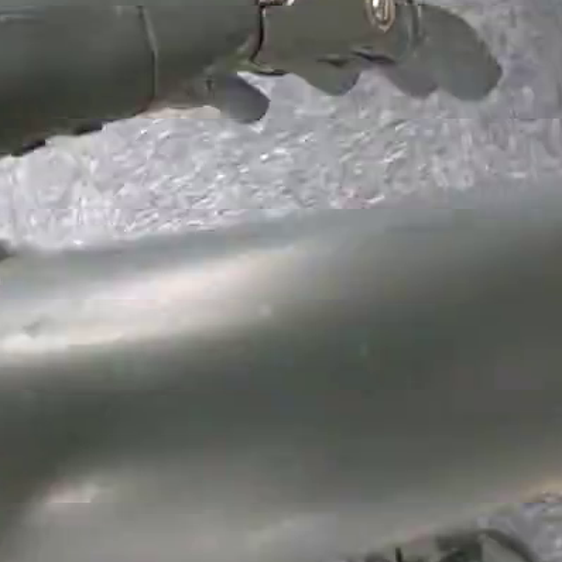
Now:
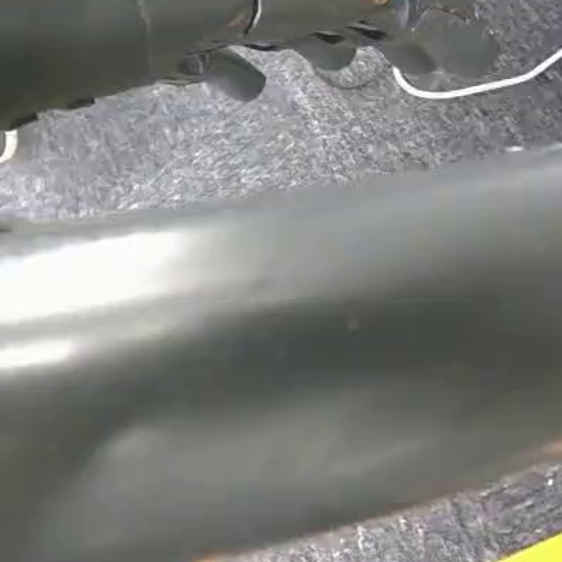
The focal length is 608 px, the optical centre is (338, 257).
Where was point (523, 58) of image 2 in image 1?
out of view
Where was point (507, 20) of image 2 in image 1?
out of view
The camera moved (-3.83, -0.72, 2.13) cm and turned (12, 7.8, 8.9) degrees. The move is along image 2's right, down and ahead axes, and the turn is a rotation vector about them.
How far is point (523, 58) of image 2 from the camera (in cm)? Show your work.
Match in image 1: out of view, so can't triangulate
Depth ≈ 67.0 cm
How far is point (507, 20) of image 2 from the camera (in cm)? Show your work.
Match in image 1: out of view, so can't triangulate
Depth ≈ 69.6 cm
